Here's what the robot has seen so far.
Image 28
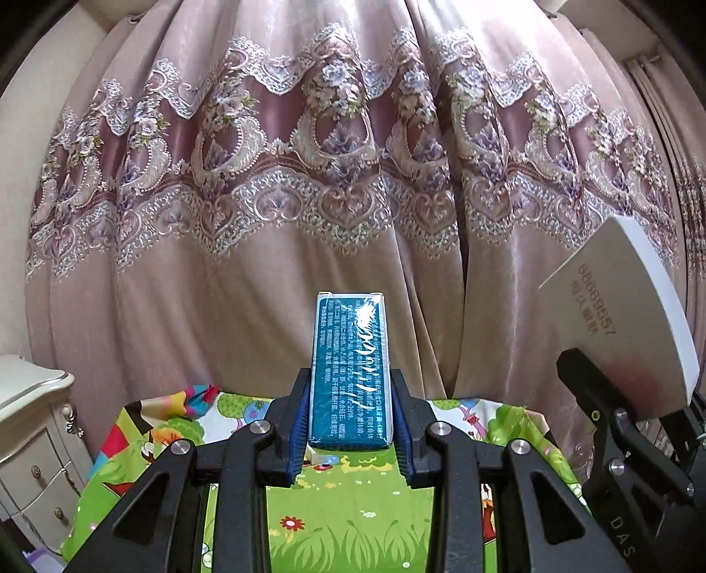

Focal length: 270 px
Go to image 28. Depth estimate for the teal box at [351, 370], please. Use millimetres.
103
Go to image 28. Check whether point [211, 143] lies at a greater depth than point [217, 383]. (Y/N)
N
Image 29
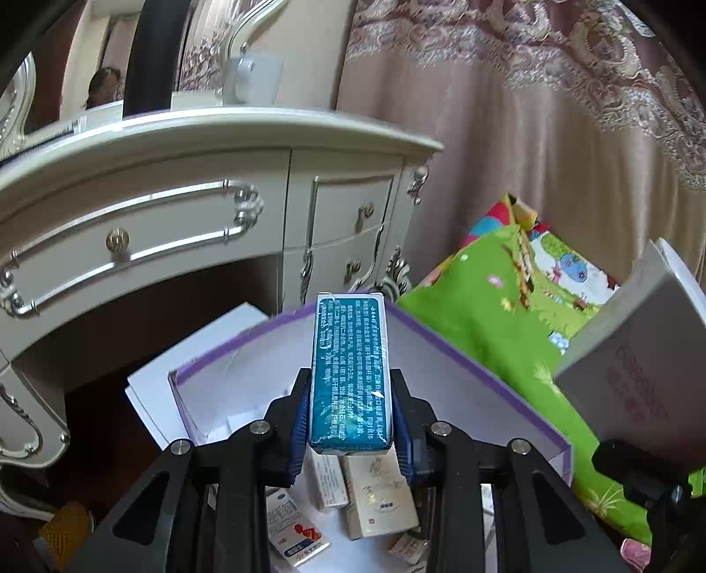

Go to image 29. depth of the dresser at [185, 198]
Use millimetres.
249
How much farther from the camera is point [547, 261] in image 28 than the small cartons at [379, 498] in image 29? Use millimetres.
353
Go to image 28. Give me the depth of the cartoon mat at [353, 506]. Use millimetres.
367
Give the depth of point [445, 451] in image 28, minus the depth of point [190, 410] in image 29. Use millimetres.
-136
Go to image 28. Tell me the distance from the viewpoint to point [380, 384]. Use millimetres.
99
